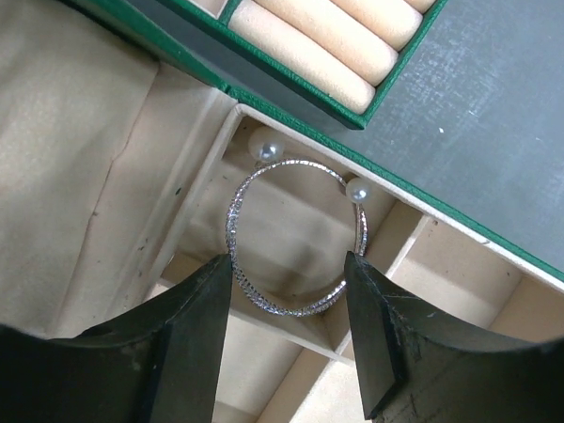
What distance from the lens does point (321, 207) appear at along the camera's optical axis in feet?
0.556

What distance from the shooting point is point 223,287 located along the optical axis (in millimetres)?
130

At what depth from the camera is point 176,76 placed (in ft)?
0.337

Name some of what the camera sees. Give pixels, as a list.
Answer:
- thin silver bracelet hoop (289,163)

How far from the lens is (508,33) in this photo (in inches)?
6.41

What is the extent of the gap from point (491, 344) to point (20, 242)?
99 mm

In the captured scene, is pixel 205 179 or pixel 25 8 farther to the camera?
pixel 205 179

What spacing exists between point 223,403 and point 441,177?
15.9 centimetres

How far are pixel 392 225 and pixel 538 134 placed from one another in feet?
0.283

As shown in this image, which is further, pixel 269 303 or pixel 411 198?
pixel 269 303

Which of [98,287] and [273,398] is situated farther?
[273,398]

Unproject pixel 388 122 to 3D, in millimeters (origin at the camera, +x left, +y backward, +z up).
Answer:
(-49, -169, 41)

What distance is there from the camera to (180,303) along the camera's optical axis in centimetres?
9.3

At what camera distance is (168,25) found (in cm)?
15.3

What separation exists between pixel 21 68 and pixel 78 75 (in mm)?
13

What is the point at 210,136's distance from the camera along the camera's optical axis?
0.363 feet

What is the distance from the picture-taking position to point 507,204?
0.180 metres

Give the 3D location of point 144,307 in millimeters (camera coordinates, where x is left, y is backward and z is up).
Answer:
(34, -91, -24)
